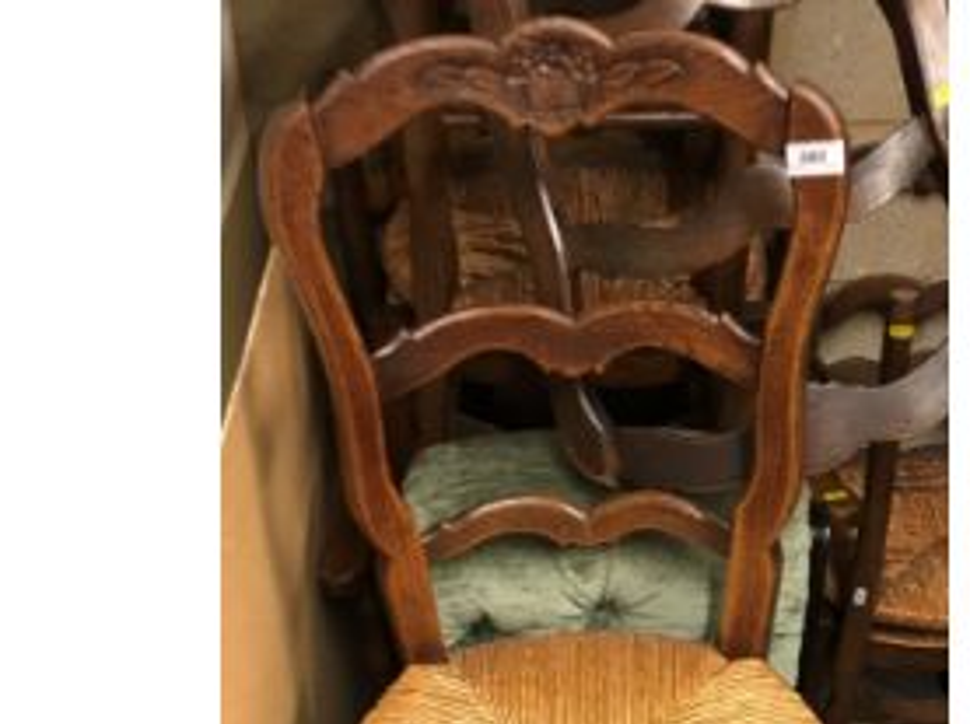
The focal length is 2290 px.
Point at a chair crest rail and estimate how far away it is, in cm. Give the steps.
Location: (551, 85)
Opposite edges: (316, 103), (772, 78)
Span in pixels = √((772 - 316)² + (103 - 78)²) = 457 px
Physical span ≈ 36.0 cm
Distance = focal length × physical span / span in pixels = 2290 × 36.0 / 457 = 180.4 cm
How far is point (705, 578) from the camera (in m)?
2.224
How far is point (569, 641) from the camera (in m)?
2.210
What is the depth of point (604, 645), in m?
2.202
